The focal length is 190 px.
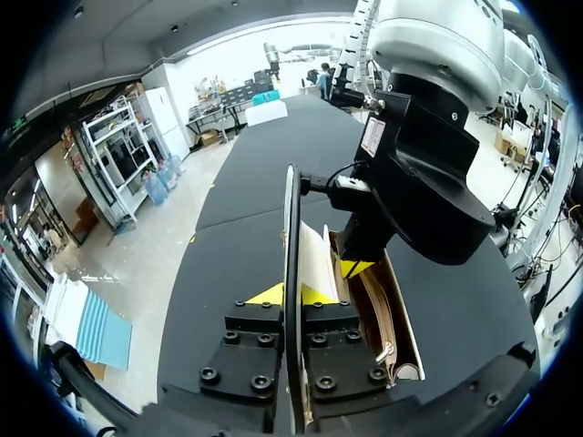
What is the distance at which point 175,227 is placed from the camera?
2.02 meters

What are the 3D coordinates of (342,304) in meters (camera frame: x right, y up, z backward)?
(0.025, -0.043, -0.085)

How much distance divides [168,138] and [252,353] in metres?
4.68

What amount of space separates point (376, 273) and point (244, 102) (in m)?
5.06

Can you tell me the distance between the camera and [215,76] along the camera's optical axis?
377.6 cm

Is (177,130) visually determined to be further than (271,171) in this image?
Yes

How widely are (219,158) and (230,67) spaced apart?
9.175 feet

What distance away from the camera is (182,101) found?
3749mm

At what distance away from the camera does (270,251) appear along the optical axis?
0.39 meters

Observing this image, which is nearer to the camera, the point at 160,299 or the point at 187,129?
the point at 160,299

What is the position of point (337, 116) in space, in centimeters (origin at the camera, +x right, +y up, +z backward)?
(28.2, 61.0, -104.1)

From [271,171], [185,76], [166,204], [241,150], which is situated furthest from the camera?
[185,76]

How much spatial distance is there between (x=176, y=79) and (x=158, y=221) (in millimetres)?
3932

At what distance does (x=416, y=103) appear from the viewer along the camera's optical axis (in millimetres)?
78

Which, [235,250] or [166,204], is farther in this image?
[166,204]

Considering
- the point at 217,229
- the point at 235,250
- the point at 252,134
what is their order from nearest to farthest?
the point at 235,250
the point at 217,229
the point at 252,134

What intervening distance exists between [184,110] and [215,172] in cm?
274.3

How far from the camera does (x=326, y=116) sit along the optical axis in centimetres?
109.5

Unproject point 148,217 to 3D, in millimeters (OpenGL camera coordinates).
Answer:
(-2248, -1, -2423)

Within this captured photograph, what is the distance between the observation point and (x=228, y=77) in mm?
3871

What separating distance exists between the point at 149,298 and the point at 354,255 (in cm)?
188.5

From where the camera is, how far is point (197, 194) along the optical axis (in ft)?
8.18

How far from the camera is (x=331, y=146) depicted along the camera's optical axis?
0.71 metres
